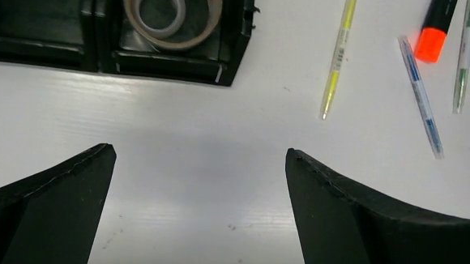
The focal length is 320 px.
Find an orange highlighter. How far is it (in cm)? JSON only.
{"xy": [438, 18], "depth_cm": 34.9}
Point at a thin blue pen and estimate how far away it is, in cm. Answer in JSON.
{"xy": [420, 94], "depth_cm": 36.3}
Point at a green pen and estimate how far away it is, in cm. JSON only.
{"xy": [462, 78], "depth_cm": 37.2}
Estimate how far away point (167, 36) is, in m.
0.302
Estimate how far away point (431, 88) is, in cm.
37.0
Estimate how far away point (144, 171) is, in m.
0.324
